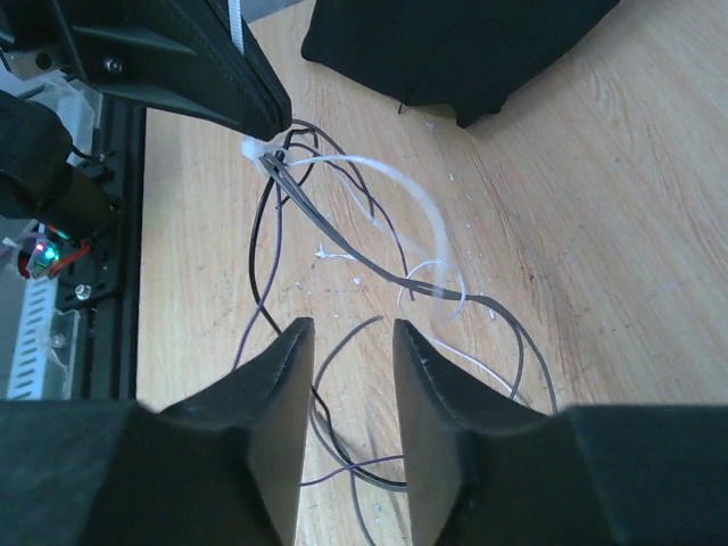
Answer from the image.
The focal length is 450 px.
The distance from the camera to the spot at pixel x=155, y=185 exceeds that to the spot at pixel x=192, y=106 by thirty-two centimetres.
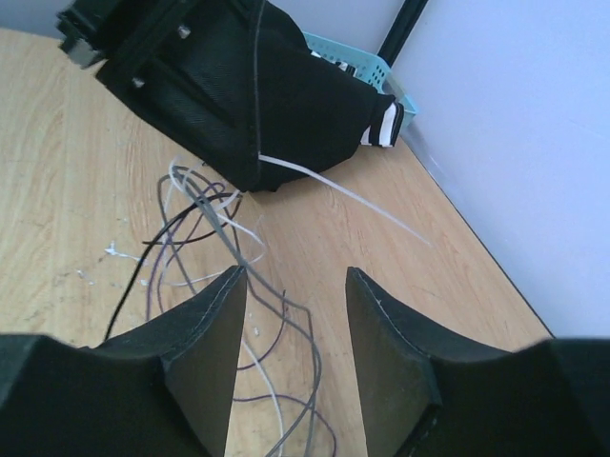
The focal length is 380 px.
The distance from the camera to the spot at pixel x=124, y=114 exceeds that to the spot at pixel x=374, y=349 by thirty-eight centimetres.
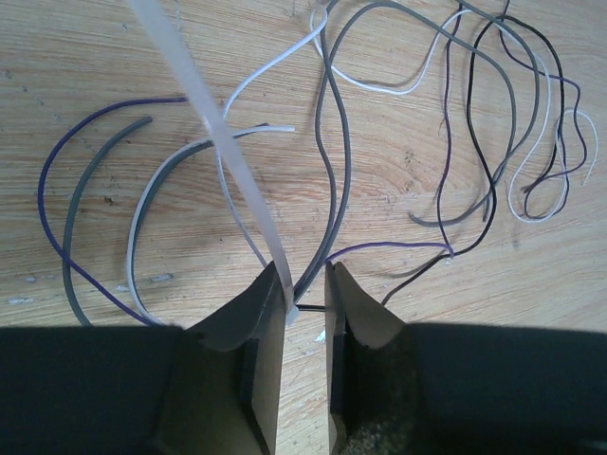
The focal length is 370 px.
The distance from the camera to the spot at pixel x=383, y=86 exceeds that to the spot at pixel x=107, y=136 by eight centimetres.
